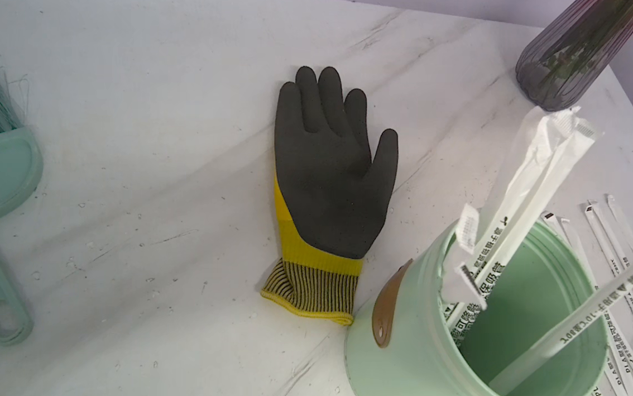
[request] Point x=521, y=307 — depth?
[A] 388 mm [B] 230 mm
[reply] [B] 230 mm
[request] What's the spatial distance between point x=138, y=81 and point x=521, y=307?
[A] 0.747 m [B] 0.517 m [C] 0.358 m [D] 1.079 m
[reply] [C] 0.358 m
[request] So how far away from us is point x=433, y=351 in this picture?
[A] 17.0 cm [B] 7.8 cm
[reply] [A] 17.0 cm
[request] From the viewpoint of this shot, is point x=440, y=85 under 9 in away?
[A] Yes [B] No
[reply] [B] No
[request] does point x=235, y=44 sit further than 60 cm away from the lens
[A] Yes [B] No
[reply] [B] No
